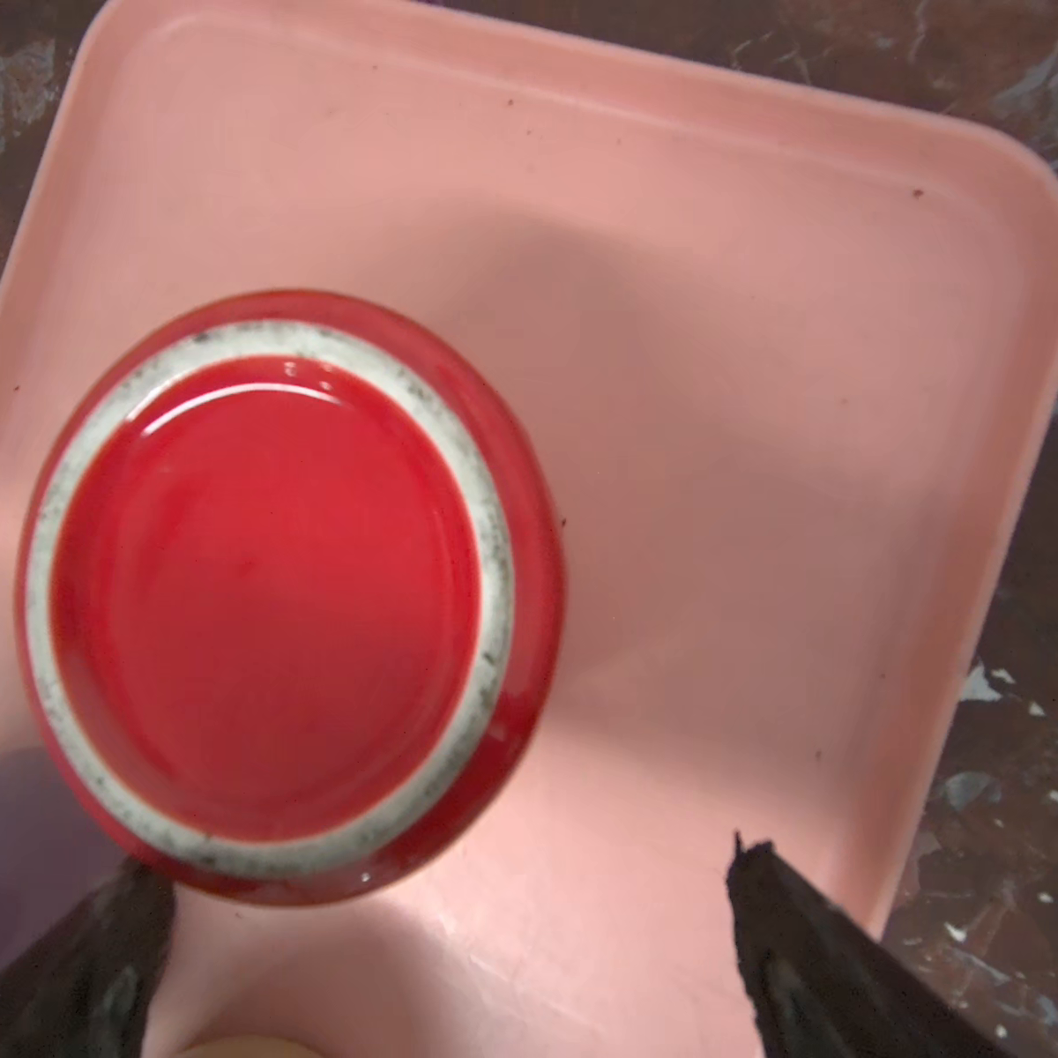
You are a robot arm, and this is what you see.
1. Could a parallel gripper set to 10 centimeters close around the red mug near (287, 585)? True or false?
true
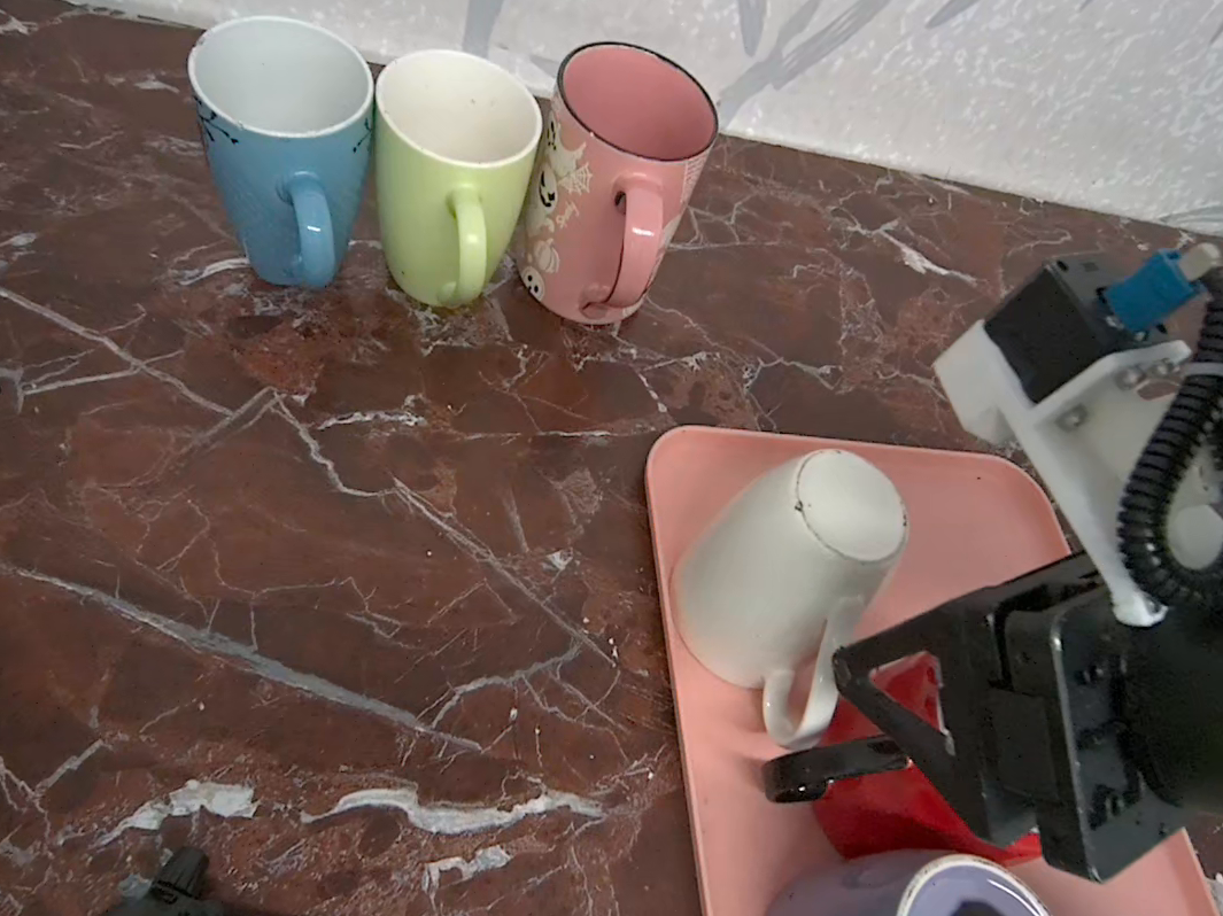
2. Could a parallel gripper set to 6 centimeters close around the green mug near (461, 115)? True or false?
false
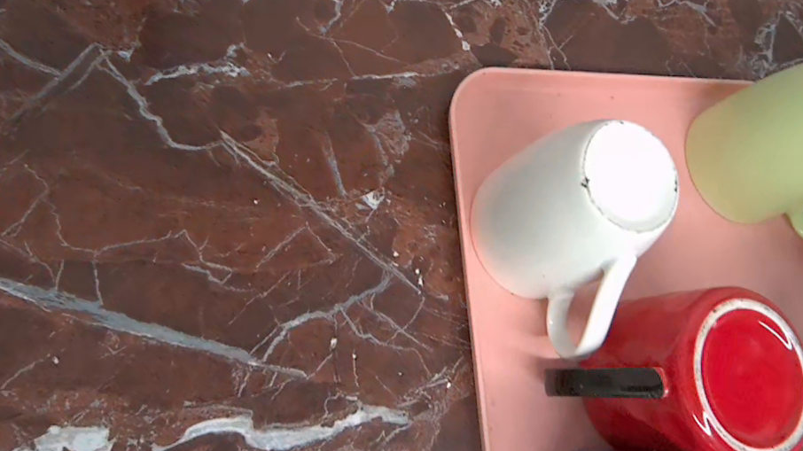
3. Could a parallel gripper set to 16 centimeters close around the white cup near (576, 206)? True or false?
true
